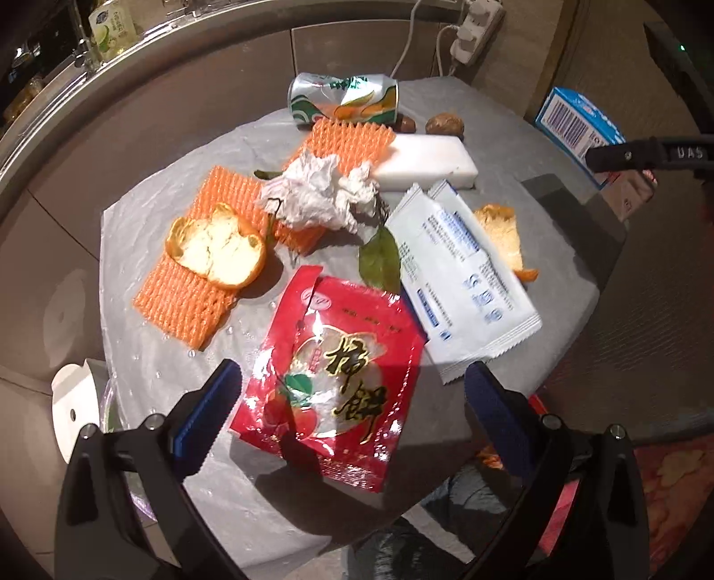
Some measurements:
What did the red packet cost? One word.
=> Unknown
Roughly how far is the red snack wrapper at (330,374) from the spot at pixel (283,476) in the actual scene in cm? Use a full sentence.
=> From the red snack wrapper at (330,374) to the spot at pixel (283,476) it is 7.0 cm.
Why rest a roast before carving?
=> Resting helps the meat keep its juices when it is cut.
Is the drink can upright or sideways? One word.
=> Sideways
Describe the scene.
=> A grey-covered surface is cluttered with snack packaging, citrus peel, orange foam netting, crumpled tissue and a drink can. A red packet with Chinese characters sits near the front, between the dark gripper's jaws. A counter edge and a white power strip are visible behind.
